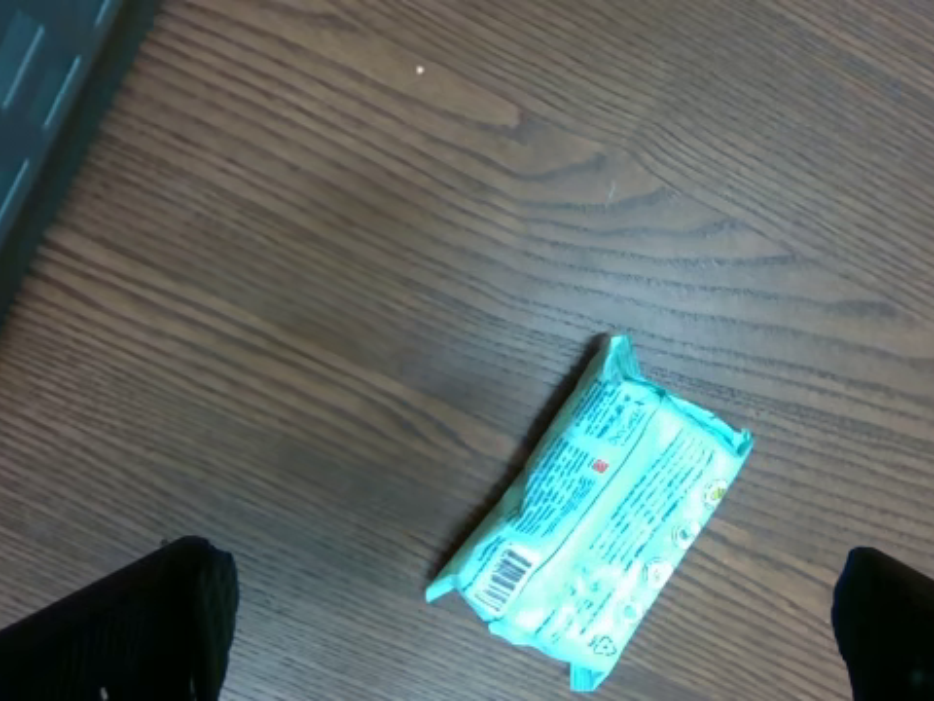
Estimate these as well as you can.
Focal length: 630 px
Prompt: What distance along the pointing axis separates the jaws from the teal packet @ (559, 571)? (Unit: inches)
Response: 4.4 inches

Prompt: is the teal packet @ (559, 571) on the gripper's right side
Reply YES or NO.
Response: YES

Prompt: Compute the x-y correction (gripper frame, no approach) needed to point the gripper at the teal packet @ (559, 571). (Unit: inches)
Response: 0.5 inches to the right, 4.4 inches down

